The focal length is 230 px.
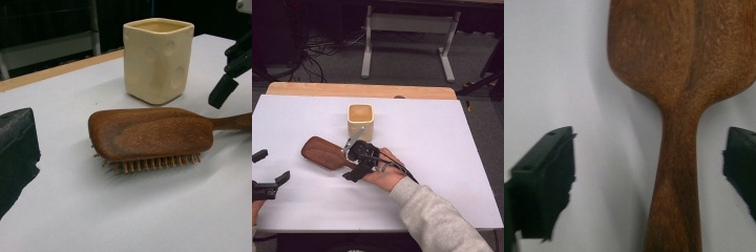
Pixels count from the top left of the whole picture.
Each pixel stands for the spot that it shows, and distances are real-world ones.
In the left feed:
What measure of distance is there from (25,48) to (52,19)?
0.432 meters

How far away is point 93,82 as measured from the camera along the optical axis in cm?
43.0

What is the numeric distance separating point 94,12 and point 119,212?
5.993 ft

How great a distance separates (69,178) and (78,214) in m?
0.045

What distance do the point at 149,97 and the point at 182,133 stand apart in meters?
0.122

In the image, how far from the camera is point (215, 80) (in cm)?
42.6

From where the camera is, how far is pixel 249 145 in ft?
0.905

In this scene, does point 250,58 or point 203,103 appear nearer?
point 250,58

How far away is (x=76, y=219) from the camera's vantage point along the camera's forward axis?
198 millimetres

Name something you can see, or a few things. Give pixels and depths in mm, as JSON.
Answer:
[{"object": "brush", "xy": [150, 130], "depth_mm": 235}, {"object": "cup", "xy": [158, 59], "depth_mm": 300}]

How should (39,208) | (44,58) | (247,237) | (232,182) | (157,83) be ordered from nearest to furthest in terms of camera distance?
(247,237) < (39,208) < (232,182) < (157,83) < (44,58)

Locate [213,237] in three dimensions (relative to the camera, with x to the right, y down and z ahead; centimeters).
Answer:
(7.1, 9.1, 18.2)

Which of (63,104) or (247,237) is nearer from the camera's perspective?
(247,237)

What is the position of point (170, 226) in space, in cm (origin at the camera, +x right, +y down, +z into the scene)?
(3.8, 8.5, 19.1)

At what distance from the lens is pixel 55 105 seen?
35.9 centimetres

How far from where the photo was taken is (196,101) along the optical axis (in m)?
0.363

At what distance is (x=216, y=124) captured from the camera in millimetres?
264

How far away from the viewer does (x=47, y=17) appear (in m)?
1.855
